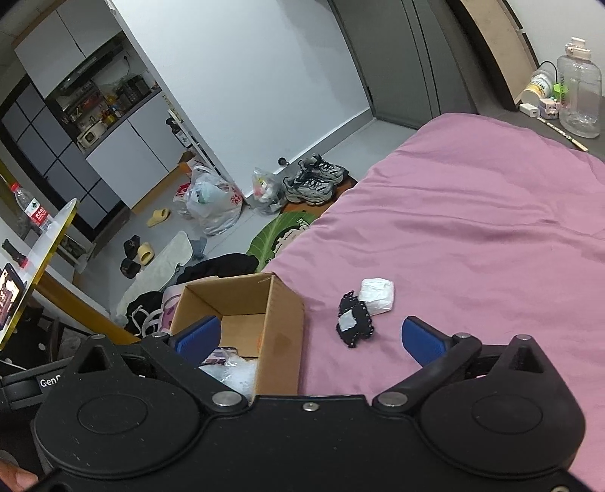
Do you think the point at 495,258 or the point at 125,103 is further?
the point at 125,103

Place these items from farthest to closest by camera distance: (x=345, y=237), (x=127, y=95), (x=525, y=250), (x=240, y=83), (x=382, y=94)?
(x=127, y=95) → (x=382, y=94) → (x=240, y=83) → (x=345, y=237) → (x=525, y=250)

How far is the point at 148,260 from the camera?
59.02 inches

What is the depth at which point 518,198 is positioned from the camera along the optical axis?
0.326 meters

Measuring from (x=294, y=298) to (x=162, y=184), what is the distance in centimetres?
219.3

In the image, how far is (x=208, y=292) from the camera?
380 mm

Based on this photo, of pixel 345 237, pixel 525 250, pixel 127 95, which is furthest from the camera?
pixel 127 95

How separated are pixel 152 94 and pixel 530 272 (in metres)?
2.440

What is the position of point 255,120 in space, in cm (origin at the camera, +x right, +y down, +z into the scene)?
(-26.2, -59.3, 118.9)

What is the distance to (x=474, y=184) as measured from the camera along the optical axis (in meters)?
0.375

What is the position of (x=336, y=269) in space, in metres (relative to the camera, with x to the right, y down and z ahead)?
(0.036, 0.029, 0.404)

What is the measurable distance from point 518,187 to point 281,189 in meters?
1.040

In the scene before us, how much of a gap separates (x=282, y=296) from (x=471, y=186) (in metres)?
0.322

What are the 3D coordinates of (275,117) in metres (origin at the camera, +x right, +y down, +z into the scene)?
(-0.171, -0.626, 1.234)

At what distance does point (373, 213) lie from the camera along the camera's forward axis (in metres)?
0.430

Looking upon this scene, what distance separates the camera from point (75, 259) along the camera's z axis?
2.020 metres

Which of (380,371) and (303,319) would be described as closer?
(380,371)

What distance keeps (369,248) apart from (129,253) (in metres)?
1.764

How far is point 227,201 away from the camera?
50.88 inches

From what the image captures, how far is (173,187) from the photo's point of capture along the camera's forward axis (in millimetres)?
2011

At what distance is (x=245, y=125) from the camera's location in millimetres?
1180

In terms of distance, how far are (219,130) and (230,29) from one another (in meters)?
0.471

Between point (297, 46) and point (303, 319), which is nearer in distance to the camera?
point (303, 319)
